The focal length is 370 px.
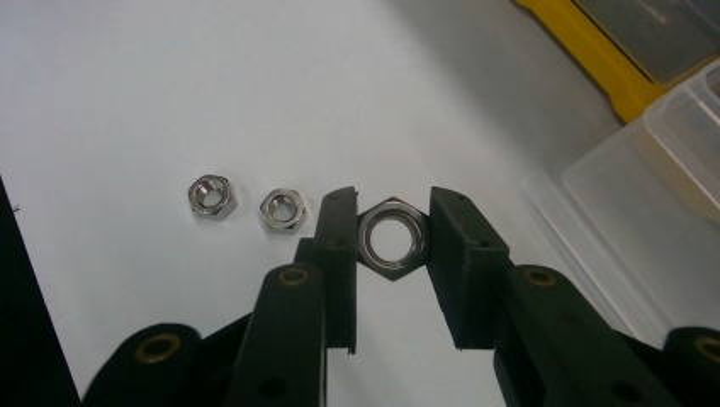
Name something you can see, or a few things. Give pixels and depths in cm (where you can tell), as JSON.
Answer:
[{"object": "white tabletop", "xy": [128, 102], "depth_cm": 21.2}, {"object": "clear drawer", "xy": [654, 185]}]

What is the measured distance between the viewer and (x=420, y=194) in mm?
205

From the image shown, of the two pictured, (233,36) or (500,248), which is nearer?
(500,248)

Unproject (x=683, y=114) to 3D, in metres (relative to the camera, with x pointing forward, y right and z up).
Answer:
(0.111, 0.098, 0.027)

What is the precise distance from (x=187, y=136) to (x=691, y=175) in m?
0.223

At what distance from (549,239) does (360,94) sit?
0.447 feet

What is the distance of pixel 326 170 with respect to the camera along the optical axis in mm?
206

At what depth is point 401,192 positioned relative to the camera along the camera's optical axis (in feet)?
0.672

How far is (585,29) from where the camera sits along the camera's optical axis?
0.717 feet

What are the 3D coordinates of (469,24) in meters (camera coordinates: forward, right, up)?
(0.246, 0.074, 0.120)

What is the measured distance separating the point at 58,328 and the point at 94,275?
27 mm

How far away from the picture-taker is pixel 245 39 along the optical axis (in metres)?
0.231

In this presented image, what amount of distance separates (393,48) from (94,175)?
189mm

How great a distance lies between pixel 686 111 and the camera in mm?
110

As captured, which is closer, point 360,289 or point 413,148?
point 360,289

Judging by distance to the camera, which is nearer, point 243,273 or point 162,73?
point 243,273

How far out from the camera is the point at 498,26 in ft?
0.811

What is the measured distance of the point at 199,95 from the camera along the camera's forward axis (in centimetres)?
21.6
